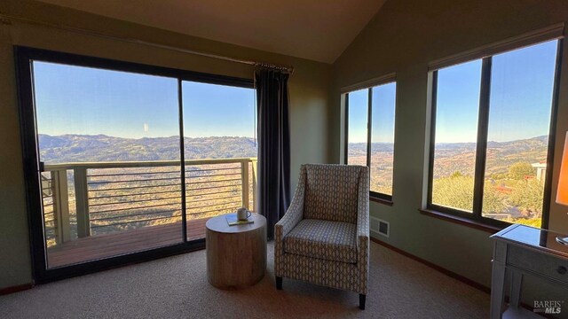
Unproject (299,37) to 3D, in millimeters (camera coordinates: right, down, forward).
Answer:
(188, -1475, 2895)

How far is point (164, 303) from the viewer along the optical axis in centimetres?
182

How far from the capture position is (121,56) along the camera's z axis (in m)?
2.22

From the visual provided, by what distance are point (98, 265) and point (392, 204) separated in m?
3.05

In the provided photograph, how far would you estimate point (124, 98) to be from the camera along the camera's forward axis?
237 centimetres

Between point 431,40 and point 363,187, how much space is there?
1544 millimetres

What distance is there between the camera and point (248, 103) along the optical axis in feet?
10.0

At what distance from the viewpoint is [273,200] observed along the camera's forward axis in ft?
9.89

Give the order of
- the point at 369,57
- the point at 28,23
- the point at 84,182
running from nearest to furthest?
the point at 28,23 → the point at 84,182 → the point at 369,57

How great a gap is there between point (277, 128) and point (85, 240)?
2.37 metres

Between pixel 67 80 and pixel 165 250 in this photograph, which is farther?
pixel 165 250

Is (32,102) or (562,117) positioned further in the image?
(32,102)

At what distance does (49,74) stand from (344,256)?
9.40 ft

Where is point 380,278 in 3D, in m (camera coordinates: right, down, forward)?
(0.86, 1.06, 2.13)

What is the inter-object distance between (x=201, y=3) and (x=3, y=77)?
1689 mm

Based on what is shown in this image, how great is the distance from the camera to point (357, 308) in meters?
1.76

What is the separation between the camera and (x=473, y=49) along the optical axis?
1970 mm

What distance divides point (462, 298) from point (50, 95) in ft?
12.4

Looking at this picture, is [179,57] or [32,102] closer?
[32,102]

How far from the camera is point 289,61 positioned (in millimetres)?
3119

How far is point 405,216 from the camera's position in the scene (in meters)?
2.57

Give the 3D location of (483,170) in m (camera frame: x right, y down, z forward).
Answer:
(1.70, 0.09, 2.04)

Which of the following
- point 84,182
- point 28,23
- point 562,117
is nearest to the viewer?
point 562,117
